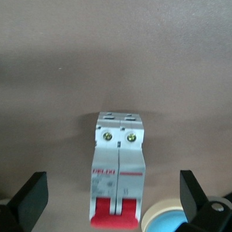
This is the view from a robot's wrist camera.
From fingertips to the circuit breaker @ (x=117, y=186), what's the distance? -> It's 1.4cm.
